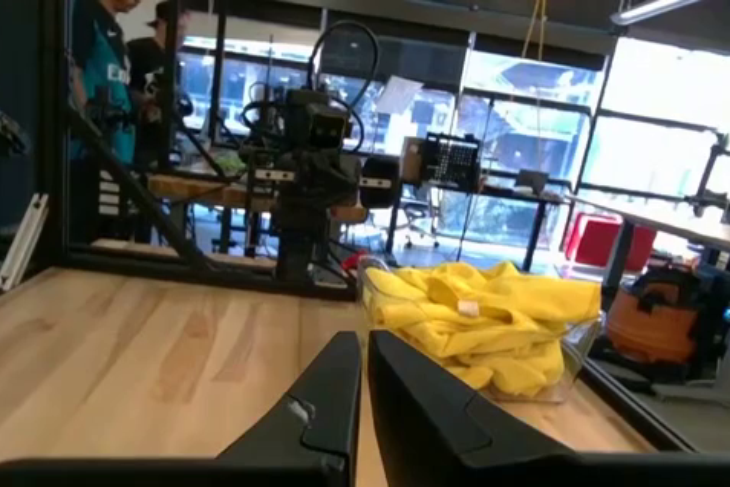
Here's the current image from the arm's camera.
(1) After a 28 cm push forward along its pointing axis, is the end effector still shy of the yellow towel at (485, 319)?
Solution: Yes
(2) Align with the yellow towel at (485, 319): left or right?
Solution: The yellow towel at (485, 319)? right.
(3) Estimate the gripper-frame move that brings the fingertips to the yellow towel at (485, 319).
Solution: It's 15.0 cm right, 16.9 cm down and 36.4 cm forward.
